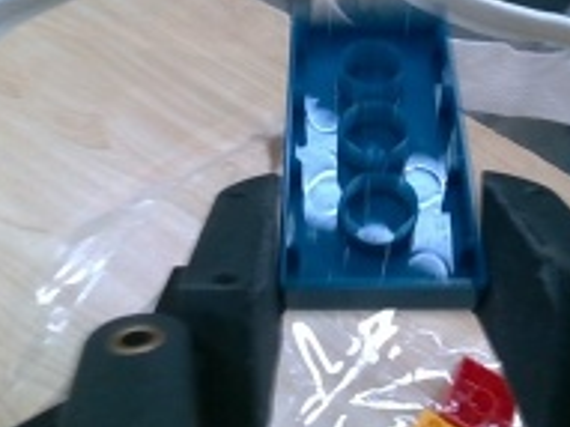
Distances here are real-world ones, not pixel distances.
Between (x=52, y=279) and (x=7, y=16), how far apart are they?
0.185 meters

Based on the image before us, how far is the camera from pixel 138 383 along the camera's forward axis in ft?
0.198

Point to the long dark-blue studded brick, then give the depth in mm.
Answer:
(380, 171), 101 mm

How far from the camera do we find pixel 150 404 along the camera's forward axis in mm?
58

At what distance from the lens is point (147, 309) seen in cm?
31.8

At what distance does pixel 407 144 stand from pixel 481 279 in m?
0.026

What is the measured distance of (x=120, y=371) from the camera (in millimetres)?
62

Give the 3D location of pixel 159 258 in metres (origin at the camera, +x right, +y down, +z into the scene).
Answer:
(-0.064, 0.023, 0.341)

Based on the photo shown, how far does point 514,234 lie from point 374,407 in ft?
0.798

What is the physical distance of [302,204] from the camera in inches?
4.00

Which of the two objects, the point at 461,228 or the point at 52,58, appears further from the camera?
the point at 52,58

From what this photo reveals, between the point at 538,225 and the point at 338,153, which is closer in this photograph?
the point at 538,225

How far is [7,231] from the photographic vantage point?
1.112ft

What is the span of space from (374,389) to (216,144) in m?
0.171

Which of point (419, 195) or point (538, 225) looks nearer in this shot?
point (538, 225)

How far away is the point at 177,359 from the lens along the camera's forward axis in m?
0.064

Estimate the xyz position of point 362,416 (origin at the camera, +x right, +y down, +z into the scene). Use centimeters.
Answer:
(3.7, 9.4, 30.4)

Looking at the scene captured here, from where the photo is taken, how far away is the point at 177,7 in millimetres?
466
